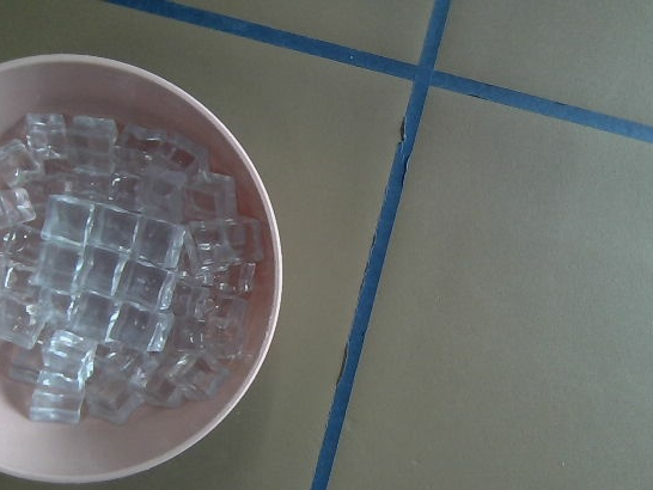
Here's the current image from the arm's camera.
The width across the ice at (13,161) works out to 2.0 centimeters.
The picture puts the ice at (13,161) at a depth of 30.0 centimeters.
